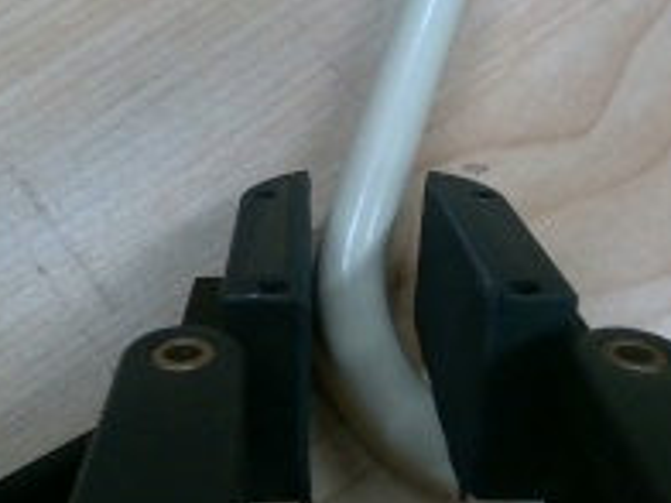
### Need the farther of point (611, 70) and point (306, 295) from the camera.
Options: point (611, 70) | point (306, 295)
point (611, 70)

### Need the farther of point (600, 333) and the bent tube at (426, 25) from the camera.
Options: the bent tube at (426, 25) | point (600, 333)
the bent tube at (426, 25)

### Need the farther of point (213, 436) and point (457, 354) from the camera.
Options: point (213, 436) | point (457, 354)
point (457, 354)

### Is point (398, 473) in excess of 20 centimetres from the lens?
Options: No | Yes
No

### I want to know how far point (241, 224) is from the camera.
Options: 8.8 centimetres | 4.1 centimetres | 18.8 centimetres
8.8 centimetres

